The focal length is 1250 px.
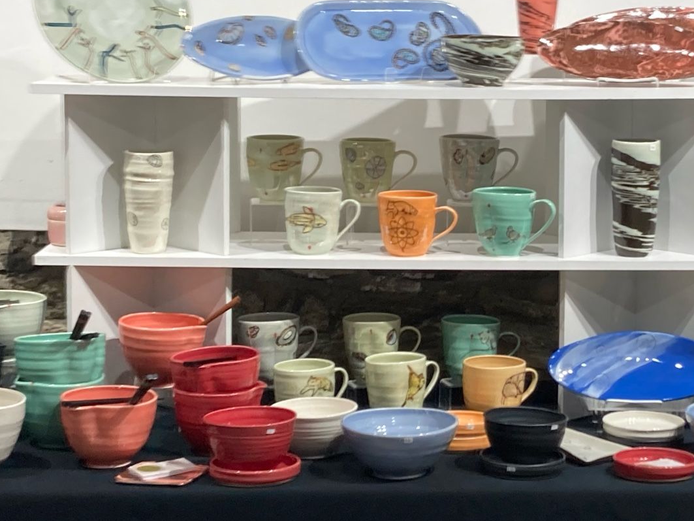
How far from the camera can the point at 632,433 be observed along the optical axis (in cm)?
193

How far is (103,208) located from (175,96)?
0.76 feet

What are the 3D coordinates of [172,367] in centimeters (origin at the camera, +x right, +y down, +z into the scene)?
(-27, 16, 196)

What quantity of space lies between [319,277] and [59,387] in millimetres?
744

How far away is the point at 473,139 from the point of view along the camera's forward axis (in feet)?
7.35

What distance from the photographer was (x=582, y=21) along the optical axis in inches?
83.8

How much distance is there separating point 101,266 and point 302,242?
1.19 ft

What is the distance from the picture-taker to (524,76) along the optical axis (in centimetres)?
230

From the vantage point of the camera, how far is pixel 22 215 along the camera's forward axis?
2.49m

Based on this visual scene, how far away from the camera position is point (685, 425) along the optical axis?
198 centimetres

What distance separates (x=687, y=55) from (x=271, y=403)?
3.03 ft

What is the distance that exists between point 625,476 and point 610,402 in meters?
0.31

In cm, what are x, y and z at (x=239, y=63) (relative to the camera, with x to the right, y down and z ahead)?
(-19, -35, 221)

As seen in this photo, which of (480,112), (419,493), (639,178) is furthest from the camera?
(480,112)

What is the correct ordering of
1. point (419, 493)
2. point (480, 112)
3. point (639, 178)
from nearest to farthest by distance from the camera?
1. point (419, 493)
2. point (639, 178)
3. point (480, 112)

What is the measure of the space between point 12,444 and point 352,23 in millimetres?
906

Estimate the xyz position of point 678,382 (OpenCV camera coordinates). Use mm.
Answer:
(555, 204, 2064)

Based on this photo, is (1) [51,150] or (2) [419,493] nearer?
(2) [419,493]

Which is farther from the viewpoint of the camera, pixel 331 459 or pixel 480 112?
pixel 480 112

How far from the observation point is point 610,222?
2.16 m

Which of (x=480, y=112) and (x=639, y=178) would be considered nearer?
(x=639, y=178)

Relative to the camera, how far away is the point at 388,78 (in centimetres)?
217

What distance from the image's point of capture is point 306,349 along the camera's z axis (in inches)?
94.6
